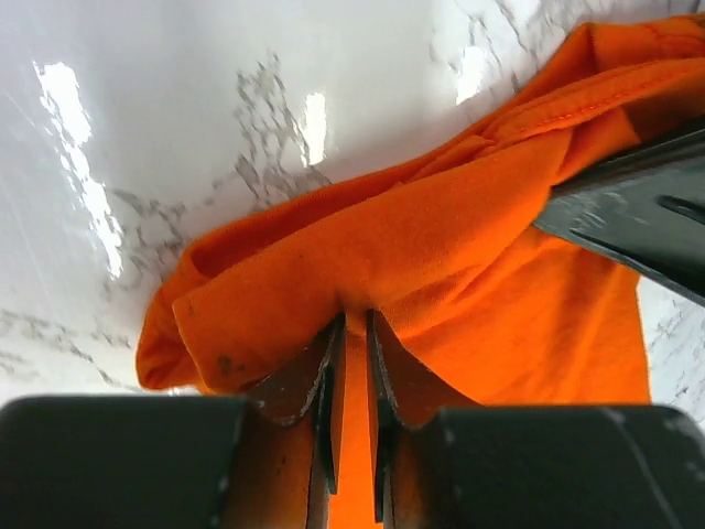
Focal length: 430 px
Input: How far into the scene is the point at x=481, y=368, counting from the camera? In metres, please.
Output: 0.181 metres
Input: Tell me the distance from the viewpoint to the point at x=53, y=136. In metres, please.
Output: 0.100 metres
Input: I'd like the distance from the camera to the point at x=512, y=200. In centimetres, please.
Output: 13.1 centimetres
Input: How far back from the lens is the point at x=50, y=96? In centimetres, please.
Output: 9.6 centimetres
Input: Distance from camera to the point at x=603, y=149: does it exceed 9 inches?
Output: no
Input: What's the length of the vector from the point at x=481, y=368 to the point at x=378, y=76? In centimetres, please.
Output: 12.2 centimetres
